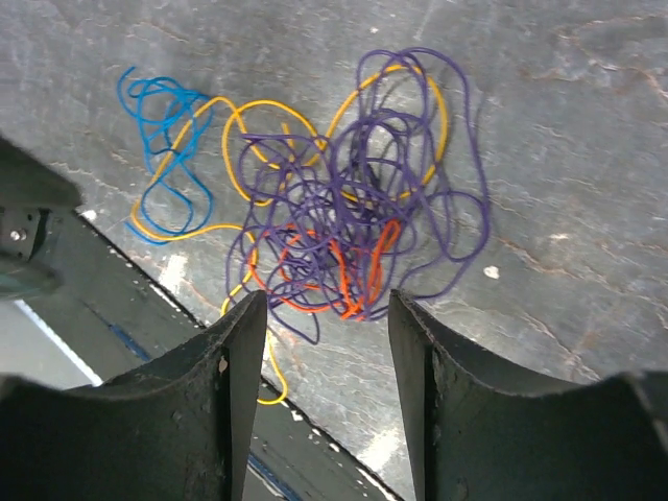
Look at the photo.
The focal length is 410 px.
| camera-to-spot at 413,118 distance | 0.205 m |
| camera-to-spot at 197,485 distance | 0.074 m |
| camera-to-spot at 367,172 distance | 0.218 m |
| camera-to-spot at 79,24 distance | 0.284 m |
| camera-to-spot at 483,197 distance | 0.199 m |
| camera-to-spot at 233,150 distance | 0.253 m |
